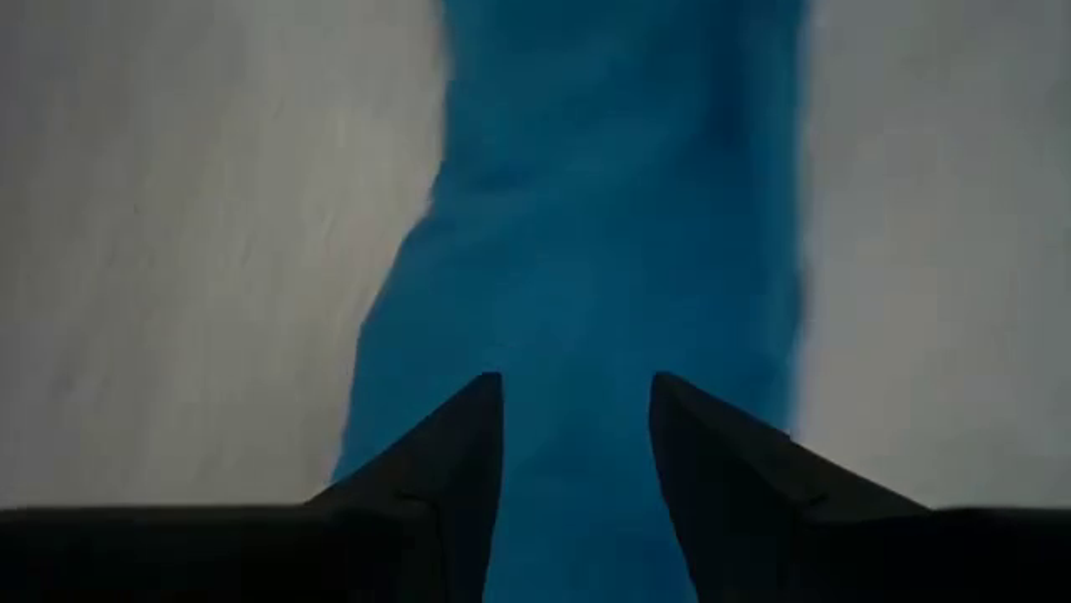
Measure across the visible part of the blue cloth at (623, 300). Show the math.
Actual size ≈ 14.6 cm
Edge pixels: (379, 298), (799, 303)
Size in the image = sqrt((799 - 379)^2 + (303 - 298)^2) = 420 px
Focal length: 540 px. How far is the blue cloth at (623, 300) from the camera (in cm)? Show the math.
Depth = focal length * actual size / size in the image = 540 * 14.6 / 420 = 18.8 cm
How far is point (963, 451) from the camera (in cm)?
18.7
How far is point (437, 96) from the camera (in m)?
0.200
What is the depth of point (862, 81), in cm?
21.2
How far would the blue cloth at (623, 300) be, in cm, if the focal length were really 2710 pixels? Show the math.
Depth = focal length * actual size / size in the image = 2710 * 14.6 / 420 = 94.2 cm
